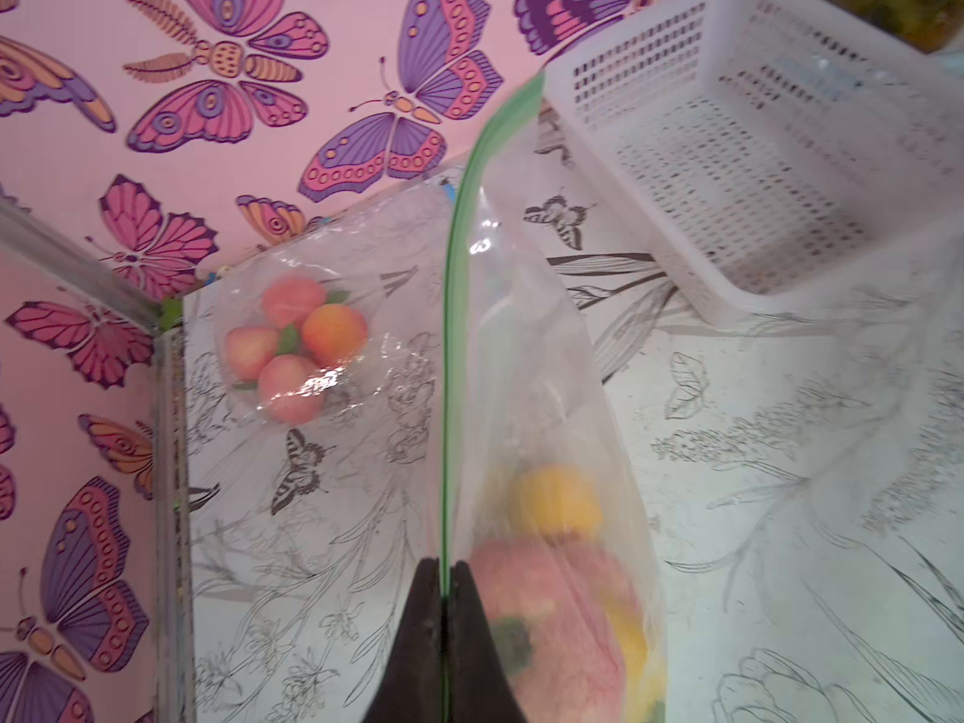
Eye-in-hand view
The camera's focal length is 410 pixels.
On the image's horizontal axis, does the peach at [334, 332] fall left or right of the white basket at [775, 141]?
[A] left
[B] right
[A]
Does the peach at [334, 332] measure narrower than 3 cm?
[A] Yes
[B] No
[B]
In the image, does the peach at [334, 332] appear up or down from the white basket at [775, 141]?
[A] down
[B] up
[A]
